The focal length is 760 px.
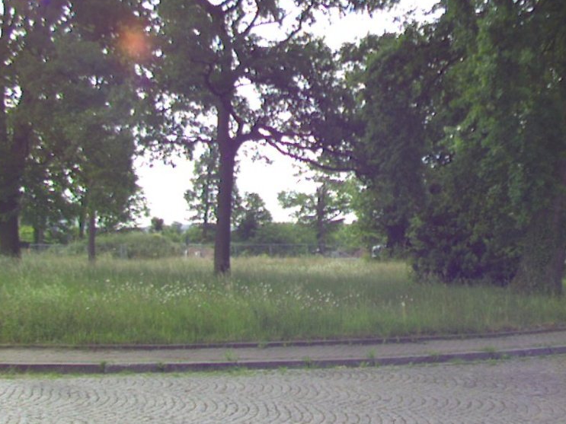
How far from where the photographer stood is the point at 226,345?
1146 centimetres

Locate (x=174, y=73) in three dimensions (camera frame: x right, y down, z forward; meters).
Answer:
(-3.33, -4.16, 23.77)

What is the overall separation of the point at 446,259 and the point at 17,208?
25346mm

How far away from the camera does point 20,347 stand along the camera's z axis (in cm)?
1115

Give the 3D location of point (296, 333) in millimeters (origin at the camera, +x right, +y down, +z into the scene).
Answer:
(238, 1891, 12065)

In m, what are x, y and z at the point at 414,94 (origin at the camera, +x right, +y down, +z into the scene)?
(3.49, -3.01, 20.07)

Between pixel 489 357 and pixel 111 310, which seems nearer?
pixel 489 357

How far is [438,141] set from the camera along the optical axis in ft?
67.1

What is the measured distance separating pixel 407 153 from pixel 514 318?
5.68m

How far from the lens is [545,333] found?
13532 millimetres

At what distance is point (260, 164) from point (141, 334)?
73.4 ft

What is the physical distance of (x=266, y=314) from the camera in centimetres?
1230

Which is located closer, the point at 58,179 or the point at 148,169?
the point at 148,169

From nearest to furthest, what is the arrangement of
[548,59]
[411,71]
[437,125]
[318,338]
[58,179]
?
[318,338]
[548,59]
[411,71]
[437,125]
[58,179]

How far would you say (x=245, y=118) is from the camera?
32.5m

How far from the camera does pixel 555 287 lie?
19.2 metres

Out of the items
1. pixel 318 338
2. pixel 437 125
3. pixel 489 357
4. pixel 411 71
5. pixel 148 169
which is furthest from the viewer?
pixel 148 169

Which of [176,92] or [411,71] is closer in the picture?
[411,71]

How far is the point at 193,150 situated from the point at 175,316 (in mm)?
18541

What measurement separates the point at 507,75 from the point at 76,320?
309 inches

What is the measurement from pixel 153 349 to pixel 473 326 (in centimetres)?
559

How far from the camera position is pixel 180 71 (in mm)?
25101

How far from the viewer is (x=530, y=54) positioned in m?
11.7
